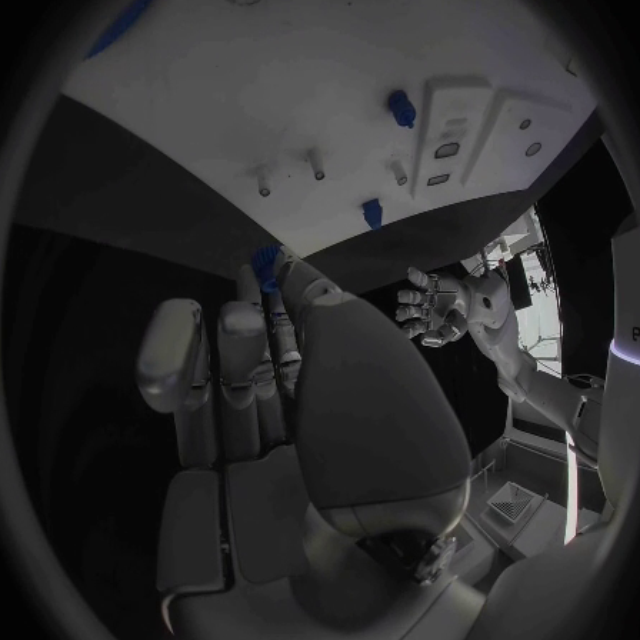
The distance from the camera to the surface at 442,186 is 16.9 centimetres.
Between the surface at 352,229 and the surface at 453,283, the one closer to the camera is the surface at 352,229.
From the look of it, the surface at 247,139 is 9.7 centimetres from the camera.
Of the surface at 347,175 and the surface at 227,237, the camera is farther from the surface at 227,237.
